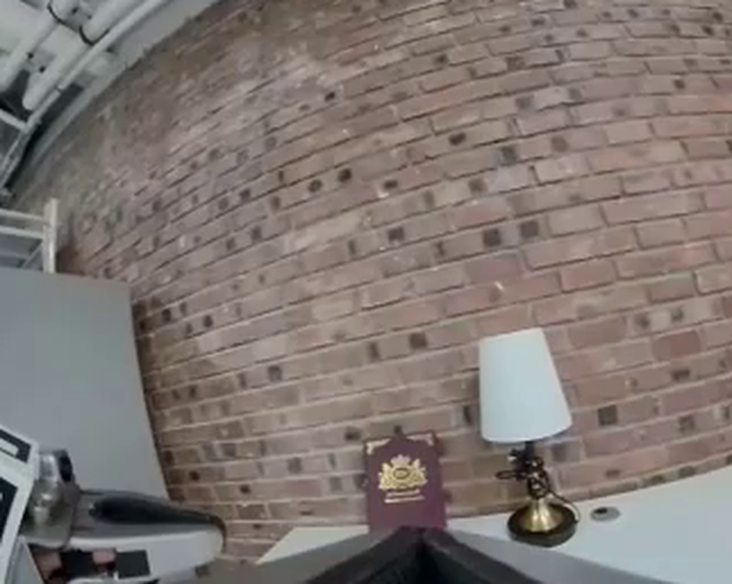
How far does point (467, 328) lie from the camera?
676 millimetres

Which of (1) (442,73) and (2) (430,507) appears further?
(1) (442,73)

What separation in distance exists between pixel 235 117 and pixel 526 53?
79.2 centimetres

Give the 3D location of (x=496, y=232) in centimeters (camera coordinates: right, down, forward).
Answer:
(26.5, -12.9, 68.0)

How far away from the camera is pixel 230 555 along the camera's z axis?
0.82 metres

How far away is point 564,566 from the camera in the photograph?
5.9 centimetres

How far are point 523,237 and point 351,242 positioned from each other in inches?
14.79

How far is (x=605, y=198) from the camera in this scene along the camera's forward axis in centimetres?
60.9

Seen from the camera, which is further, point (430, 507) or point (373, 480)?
point (373, 480)

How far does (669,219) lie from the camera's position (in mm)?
554

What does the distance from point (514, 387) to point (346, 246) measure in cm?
48.3

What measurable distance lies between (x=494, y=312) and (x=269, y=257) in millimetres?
553

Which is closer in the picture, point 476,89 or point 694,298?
point 694,298

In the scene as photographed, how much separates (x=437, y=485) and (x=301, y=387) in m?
0.39

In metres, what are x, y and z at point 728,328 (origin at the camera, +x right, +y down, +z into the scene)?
(0.742, 0.037, 0.476)

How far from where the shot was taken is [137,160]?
113.6 centimetres

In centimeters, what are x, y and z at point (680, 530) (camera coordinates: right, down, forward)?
(50.1, 36.5, 31.9)

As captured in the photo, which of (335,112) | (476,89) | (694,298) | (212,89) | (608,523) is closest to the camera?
(608,523)

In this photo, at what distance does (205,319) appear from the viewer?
3.023ft

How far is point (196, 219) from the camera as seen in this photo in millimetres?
977

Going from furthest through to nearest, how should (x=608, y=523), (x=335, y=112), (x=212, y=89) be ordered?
(x=212, y=89)
(x=335, y=112)
(x=608, y=523)

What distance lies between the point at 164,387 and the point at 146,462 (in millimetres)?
229

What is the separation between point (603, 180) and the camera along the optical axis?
614 millimetres
